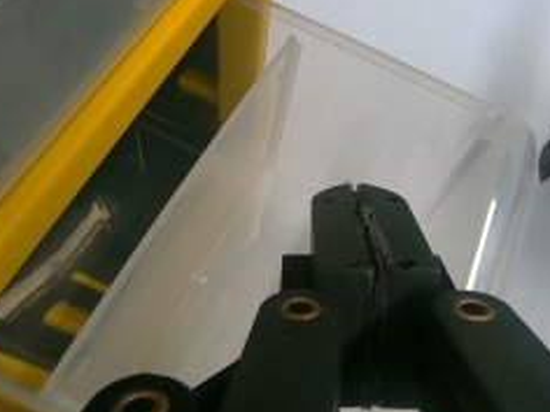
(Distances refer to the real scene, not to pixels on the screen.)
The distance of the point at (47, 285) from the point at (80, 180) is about 0.108 m.
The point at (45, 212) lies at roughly 0.100 m from the camera.
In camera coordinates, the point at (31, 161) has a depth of 0.098 m.
